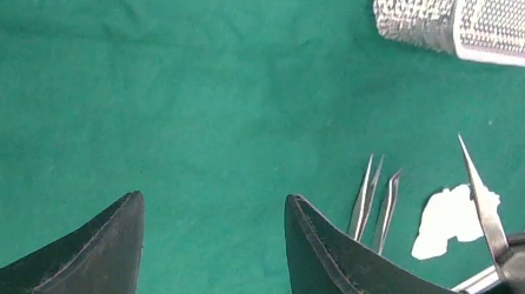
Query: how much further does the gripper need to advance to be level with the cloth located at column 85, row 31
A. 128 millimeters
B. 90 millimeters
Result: B
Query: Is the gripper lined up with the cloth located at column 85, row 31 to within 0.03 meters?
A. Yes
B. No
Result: B
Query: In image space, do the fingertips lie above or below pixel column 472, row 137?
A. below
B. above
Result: A
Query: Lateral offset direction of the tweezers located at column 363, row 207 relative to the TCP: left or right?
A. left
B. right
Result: B
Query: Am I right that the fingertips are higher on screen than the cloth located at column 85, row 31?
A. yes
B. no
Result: B
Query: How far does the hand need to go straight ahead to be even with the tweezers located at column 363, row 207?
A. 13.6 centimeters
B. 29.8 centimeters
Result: A
